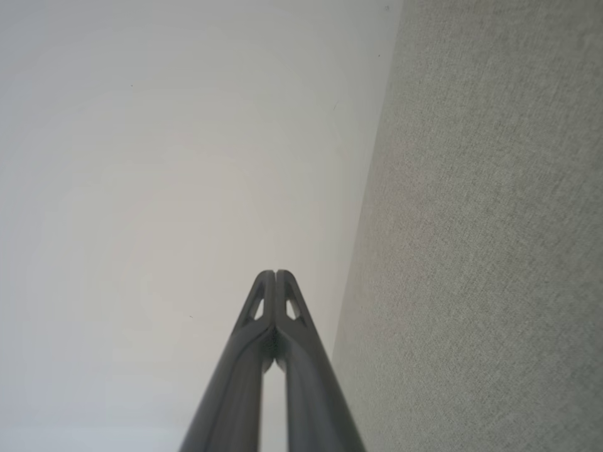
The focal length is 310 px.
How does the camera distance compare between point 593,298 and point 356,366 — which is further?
point 356,366

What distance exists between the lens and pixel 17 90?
39.4 centimetres

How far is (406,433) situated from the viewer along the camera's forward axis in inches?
10.79

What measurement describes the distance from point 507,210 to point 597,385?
0.08 meters

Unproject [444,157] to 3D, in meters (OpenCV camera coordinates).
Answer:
(0.097, -0.047, 0.220)

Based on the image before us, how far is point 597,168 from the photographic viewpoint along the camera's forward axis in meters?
0.12

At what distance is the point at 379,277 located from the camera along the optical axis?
33.6cm

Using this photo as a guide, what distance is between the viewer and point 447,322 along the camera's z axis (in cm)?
21.5

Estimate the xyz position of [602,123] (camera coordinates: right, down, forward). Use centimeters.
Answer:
(11.4, -3.9, 12.2)

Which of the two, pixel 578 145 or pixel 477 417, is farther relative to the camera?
pixel 477 417

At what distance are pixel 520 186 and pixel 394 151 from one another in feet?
0.53

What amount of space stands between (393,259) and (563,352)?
16.5 cm

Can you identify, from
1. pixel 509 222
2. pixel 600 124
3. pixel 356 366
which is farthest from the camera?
pixel 356 366

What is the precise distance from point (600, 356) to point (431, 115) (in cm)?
17.7

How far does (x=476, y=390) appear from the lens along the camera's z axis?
18.9cm

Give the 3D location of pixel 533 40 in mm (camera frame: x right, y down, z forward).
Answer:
(110, -88, 151)

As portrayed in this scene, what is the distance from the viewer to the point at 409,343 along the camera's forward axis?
26.8cm

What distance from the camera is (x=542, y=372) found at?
14.8cm

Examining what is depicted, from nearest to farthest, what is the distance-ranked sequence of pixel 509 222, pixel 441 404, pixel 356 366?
pixel 509 222 → pixel 441 404 → pixel 356 366

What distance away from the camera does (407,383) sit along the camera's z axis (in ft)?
0.89

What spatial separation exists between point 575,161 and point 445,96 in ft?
0.36

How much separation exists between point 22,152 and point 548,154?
2.040ft

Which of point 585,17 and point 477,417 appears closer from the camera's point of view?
point 585,17
